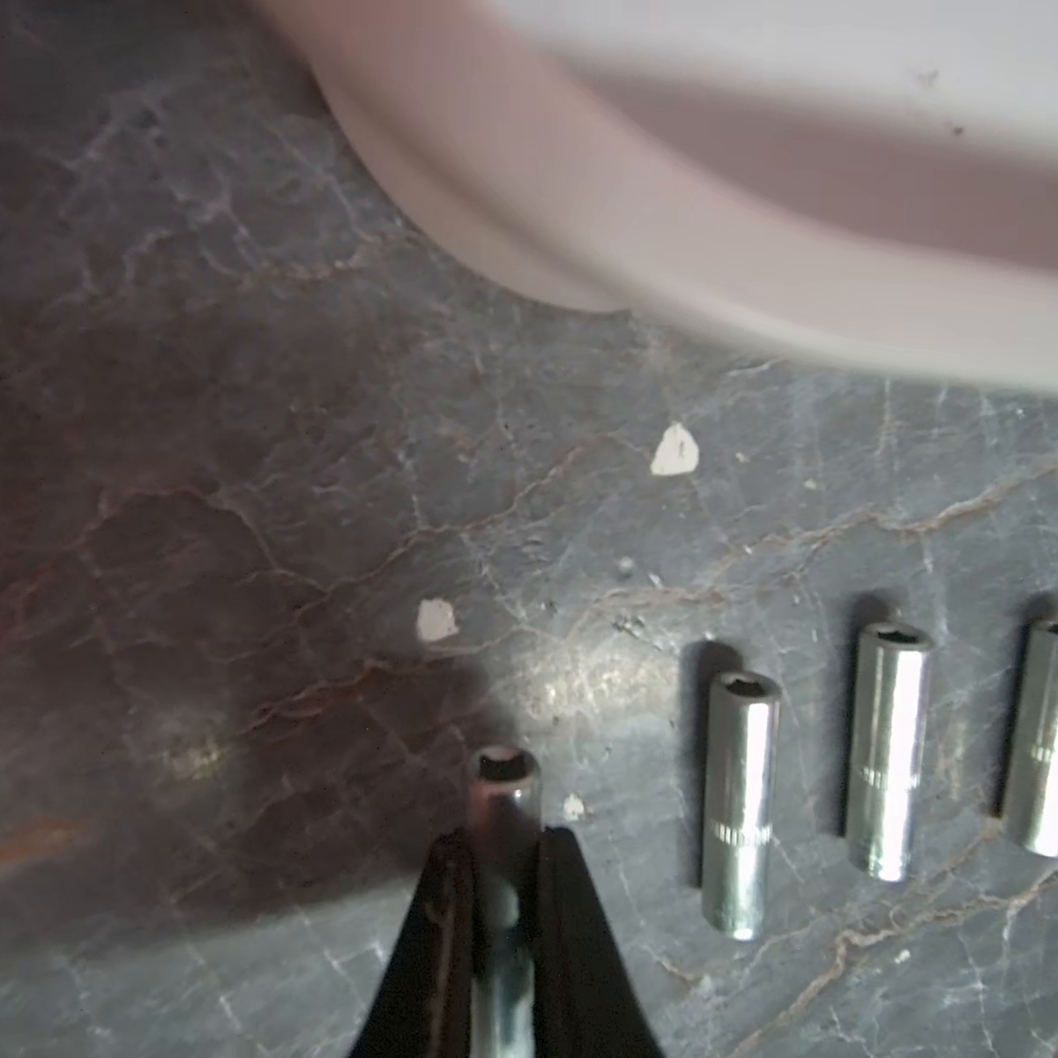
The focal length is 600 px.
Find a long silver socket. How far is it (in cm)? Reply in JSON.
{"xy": [741, 692], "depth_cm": 10.5}
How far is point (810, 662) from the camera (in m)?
0.12
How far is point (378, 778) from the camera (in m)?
0.10
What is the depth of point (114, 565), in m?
0.09
